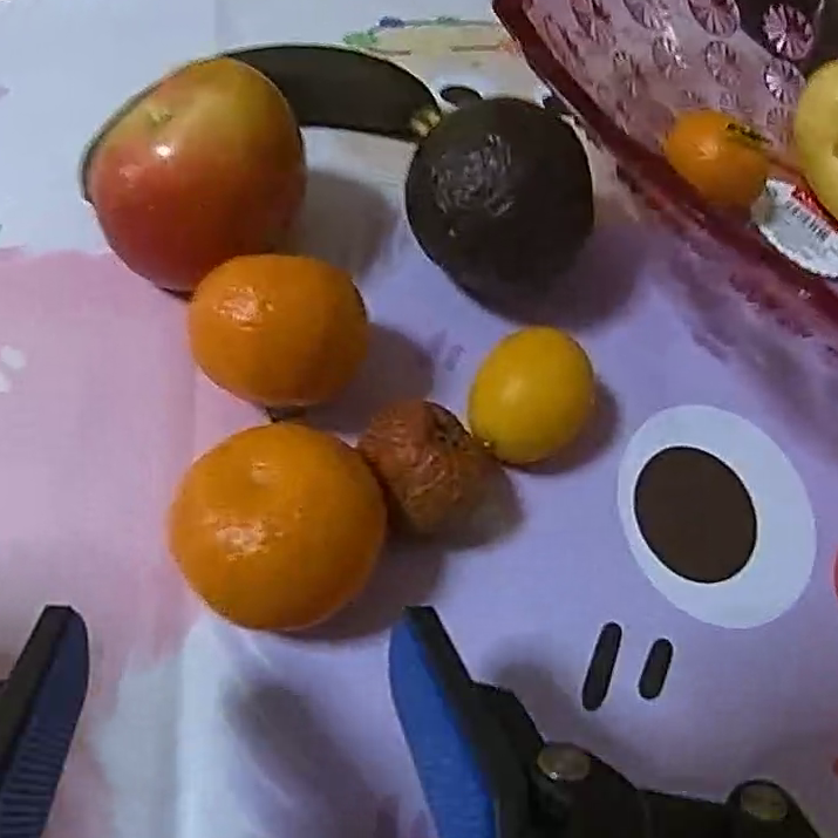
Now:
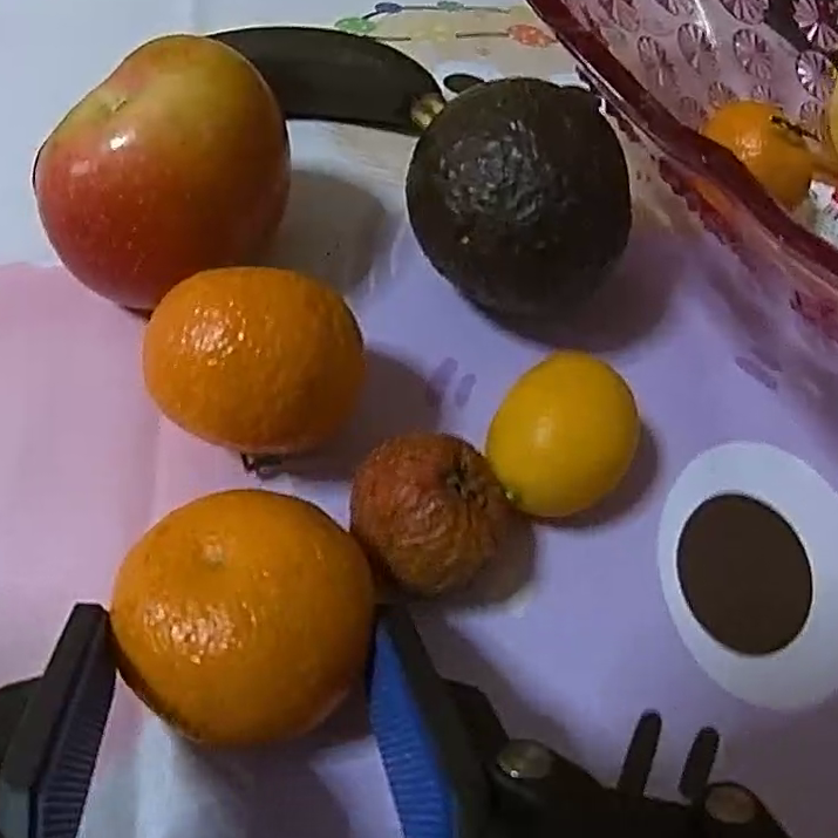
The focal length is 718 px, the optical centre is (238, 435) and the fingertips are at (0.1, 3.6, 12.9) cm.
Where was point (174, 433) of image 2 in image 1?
[211, 392]
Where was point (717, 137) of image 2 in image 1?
[675, 149]
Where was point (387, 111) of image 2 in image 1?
[389, 121]
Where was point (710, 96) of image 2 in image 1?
[681, 102]
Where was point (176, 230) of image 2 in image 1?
[213, 223]
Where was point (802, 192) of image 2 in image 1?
[759, 191]
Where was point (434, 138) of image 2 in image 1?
[428, 149]
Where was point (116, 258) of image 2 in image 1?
[161, 246]
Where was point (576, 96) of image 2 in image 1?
[546, 113]
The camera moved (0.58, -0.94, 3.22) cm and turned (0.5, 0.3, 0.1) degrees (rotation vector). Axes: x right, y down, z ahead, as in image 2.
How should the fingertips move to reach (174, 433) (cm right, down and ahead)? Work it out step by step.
Match in image 1: (211, 392)
Lens distortion: small
Corrected for the turn = (211, 392) rotated by (-0.5, -0.3, -0.1) degrees = (207, 398)
Disparity in y = 398 - 433 = -35 px
Pixels from centre = 398 - 435 = -37 px
Depth = (focal length * move down - pixels from centre * move ahead) / disparity = (718 * (-0.94) - (-37) * 3.22) / (-35) = (-674.92 - (-119.14)) / (-35) = -555.78 / (-35) = 15.9 cm
Right of the camera = (x - centre x) * depth / focal length = (174 - 238) * 15.9 / 718 = -1.4 cm
Down from the camera = (y - centre y) * depth / focal length = (433 - 435) * 15.9 / 718 = 0.0 cm
From the fingertips = (right, down, depth) - fingertips = (-1.4, 0.0, 15.9) - (0.1, 3.6, 12.9) = (-1.5, -3.6, 3.0) cm
Between the fingers? no
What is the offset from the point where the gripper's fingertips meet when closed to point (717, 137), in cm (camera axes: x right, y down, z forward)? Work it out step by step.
Match in image 1: (675, 149)
Lens distortion: too large to triangulate
Depth by eye ≈ 17.0 cm
Right of the camera ≈ 14.7 cm
Down from the camera ≈ -9.1 cm
From the fingertips = (right, down, depth) - fingertips = (14.7, -9.1, 17.0) - (0.1, 3.6, 12.9) = (14.6, -12.7, 4.1) cm
Between the fingers? no
